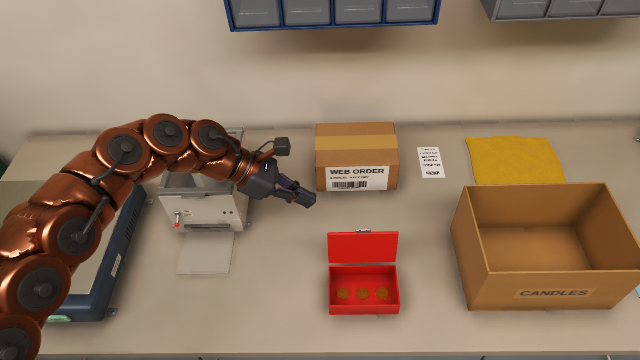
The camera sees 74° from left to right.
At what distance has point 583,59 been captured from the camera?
41.57 inches

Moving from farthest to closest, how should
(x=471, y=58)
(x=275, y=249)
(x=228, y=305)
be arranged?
(x=471, y=58) → (x=275, y=249) → (x=228, y=305)

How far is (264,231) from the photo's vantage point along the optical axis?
1006mm

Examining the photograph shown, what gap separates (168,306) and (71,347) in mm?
194

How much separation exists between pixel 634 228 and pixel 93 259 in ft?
3.900

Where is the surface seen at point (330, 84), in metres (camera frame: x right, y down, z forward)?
(0.028, -0.251, 1.120)

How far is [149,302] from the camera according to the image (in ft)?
2.961

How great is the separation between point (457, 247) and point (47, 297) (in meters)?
0.751

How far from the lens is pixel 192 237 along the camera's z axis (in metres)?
0.999

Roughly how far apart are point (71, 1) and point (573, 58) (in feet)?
3.909

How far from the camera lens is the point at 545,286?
0.773 meters

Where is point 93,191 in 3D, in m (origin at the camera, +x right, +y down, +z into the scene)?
(-0.293, 0.015, 0.551)

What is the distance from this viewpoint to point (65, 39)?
1.026 meters

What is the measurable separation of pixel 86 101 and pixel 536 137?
1.235m

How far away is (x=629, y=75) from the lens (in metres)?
1.090

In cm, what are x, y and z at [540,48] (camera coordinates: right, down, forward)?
(53.5, -31.9, 103.3)

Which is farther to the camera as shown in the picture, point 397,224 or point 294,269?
point 397,224

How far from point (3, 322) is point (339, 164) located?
692mm

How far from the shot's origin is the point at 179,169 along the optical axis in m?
0.676

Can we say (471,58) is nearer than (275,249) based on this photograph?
No

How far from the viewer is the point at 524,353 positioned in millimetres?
817

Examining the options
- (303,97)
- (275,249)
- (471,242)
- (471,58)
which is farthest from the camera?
(303,97)
